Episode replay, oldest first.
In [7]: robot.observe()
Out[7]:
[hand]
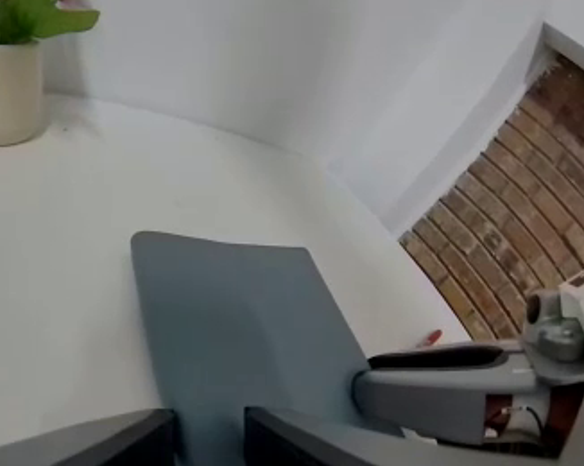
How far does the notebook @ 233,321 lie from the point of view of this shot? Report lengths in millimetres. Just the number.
145

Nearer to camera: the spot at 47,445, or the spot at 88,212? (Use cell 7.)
spot at 47,445

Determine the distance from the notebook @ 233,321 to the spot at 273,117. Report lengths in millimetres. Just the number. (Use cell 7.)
450

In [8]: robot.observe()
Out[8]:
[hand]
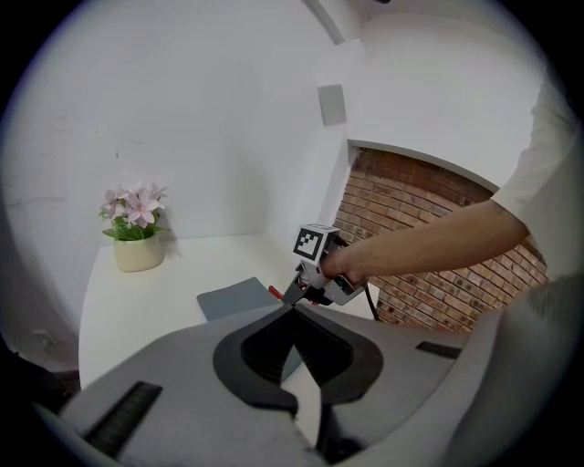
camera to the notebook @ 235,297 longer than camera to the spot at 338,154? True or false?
False

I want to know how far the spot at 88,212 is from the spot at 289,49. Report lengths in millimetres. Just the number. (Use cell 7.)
423

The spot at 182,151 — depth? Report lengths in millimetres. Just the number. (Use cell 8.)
327

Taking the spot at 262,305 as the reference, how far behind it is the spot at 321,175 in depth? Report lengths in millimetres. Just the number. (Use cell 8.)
509

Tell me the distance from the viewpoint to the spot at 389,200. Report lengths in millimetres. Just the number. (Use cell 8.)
742

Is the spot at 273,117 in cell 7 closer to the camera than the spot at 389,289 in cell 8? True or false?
True

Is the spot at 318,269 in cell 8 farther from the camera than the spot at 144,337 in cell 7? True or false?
True

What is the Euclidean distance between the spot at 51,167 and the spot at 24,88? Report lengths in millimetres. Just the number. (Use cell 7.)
71

